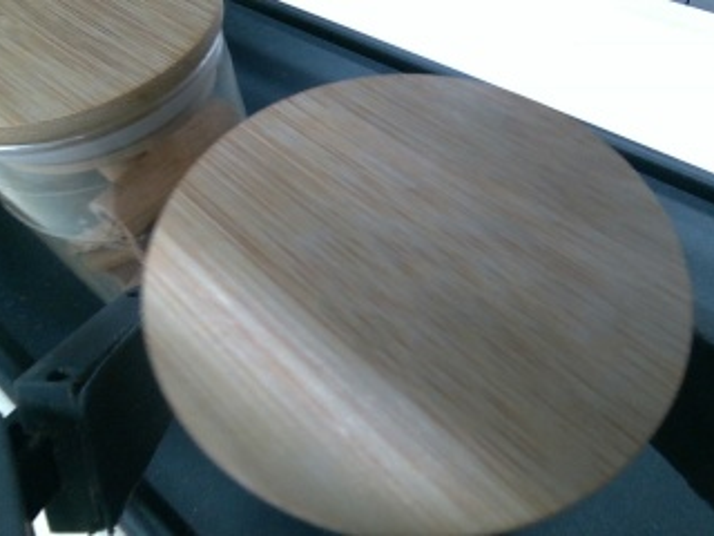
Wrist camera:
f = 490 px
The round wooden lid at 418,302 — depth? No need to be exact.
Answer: Approximately 59 millimetres.
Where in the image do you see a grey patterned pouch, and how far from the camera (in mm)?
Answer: Not in view.
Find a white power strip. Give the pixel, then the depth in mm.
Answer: Not found.
